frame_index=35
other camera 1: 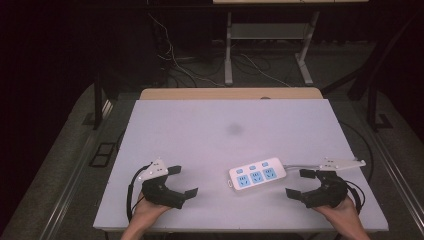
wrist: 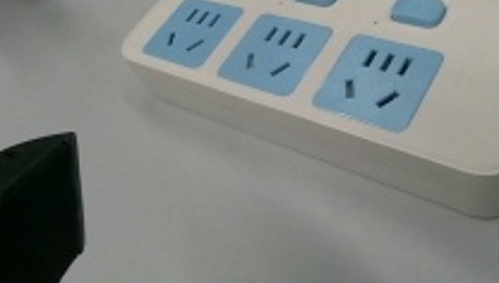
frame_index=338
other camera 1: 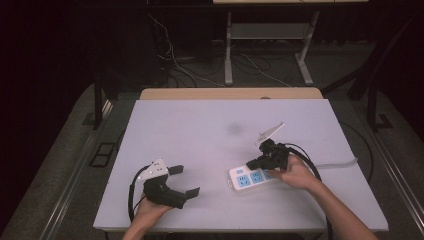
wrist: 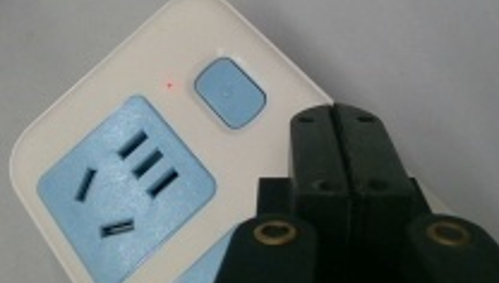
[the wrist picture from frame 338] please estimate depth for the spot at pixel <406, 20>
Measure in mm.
146 mm

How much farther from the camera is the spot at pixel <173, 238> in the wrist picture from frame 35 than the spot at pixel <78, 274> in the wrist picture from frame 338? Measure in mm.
78 mm

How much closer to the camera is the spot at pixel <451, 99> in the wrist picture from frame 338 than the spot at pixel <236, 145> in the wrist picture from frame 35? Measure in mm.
76 mm

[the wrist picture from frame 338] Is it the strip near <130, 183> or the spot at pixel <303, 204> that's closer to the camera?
The spot at pixel <303, 204>

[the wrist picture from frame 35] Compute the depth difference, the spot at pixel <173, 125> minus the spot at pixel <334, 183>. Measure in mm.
44 mm

